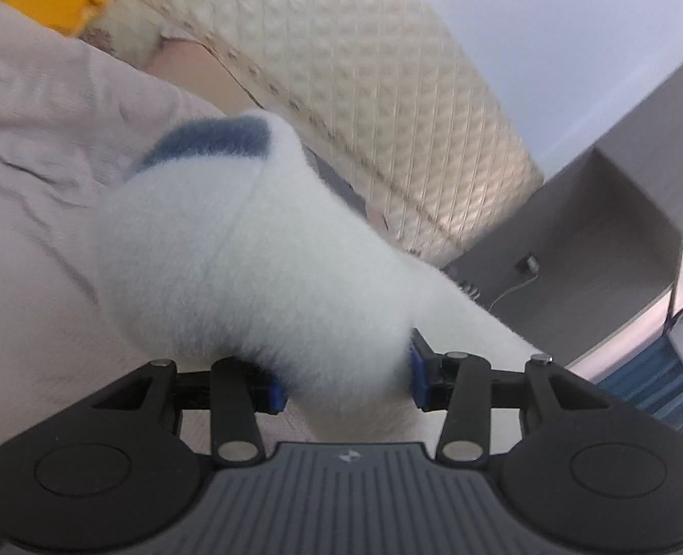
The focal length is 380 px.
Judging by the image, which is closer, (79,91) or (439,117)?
(79,91)

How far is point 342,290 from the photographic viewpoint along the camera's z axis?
0.375 ft

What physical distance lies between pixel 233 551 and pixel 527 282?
1569 mm

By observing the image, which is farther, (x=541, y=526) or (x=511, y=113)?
(x=511, y=113)

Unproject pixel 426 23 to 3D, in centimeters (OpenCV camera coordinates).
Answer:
(18.2, -54.8, 68.1)

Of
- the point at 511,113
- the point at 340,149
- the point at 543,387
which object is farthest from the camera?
the point at 511,113

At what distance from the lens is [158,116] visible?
41.4 cm

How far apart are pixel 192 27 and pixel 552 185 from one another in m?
1.147

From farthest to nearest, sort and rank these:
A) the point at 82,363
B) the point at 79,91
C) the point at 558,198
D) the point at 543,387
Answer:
1. the point at 558,198
2. the point at 79,91
3. the point at 82,363
4. the point at 543,387

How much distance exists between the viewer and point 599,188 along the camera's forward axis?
114.6 centimetres

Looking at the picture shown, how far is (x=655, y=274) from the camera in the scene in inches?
40.46

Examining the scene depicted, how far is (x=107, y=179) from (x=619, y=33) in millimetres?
1427

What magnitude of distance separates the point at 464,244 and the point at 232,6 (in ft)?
3.118

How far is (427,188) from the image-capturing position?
3.193ft

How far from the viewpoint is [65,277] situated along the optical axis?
319 millimetres

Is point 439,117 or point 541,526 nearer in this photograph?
point 541,526

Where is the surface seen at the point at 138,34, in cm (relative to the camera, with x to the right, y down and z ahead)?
(-39.7, -45.5, 54.5)

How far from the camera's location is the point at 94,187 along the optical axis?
39.2 centimetres

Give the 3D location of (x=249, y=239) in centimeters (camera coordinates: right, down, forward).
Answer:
(-2.5, -1.0, 10.2)

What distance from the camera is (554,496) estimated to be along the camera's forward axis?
46mm

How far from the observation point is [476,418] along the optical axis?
7.2 cm

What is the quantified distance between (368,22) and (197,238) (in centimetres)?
76.0

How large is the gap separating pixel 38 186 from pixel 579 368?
1595 mm
